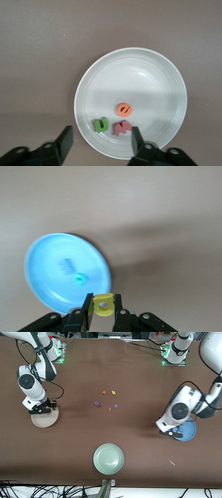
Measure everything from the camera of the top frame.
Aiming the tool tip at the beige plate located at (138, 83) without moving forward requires 2.4 in right and 2.0 in up.
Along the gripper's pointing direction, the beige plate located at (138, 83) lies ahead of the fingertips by 3.4 in.
